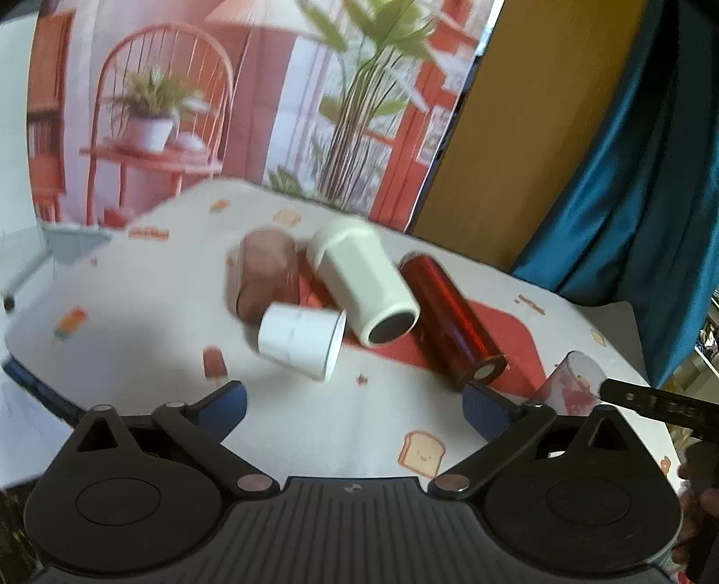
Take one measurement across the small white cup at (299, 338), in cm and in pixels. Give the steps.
Real span ≈ 5.5 cm
Endpoints: (294, 368), (306, 307)
Span in the image = √((306 - 294)² + (368 - 307)²) = 62 px
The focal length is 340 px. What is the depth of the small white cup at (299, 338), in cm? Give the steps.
Distance = focal length × real span / span in the image = 340 × 5.5 / 62 = 30.2 cm
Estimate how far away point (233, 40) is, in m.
0.53
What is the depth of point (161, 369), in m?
0.26
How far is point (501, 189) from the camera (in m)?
0.64
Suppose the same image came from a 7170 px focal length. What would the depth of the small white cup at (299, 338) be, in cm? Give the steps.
Distance = focal length × real span / span in the image = 7170 × 5.5 / 62 = 636.0 cm
